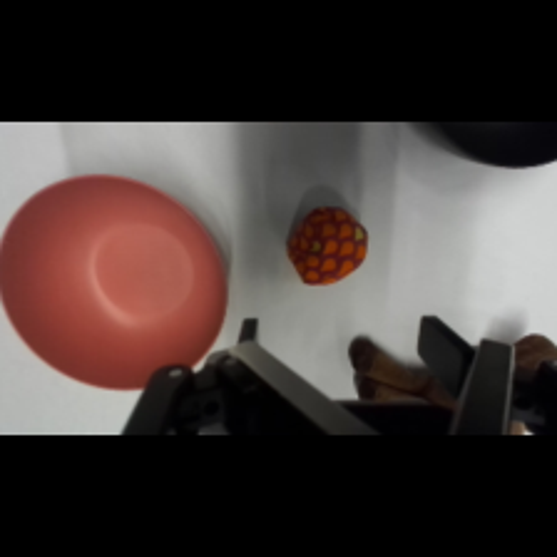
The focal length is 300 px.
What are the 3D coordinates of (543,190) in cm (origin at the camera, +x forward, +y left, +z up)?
(28.8, -25.3, 8.9)

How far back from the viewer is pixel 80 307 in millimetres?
281

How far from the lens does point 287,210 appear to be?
281 mm

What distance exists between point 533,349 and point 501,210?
135mm

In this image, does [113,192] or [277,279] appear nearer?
[113,192]

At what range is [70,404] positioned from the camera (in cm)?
32.3

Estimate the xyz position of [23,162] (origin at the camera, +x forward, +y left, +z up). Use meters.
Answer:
(0.262, 0.223, 0.104)

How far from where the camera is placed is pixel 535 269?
30.8 cm

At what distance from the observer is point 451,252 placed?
29.9 centimetres

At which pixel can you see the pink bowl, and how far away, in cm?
(110, 279), 28.9 cm

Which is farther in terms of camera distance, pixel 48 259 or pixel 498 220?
pixel 498 220

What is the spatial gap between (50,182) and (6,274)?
0.299 ft

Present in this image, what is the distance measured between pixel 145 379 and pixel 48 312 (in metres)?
0.101

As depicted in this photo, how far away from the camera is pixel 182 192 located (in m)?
0.273

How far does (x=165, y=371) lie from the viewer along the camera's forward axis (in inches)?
3.97

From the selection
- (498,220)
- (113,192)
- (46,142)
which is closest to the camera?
(113,192)

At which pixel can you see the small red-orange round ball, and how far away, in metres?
(329, 244), 0.243 metres

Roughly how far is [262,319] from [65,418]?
0.796 ft

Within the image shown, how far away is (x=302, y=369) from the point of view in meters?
0.323
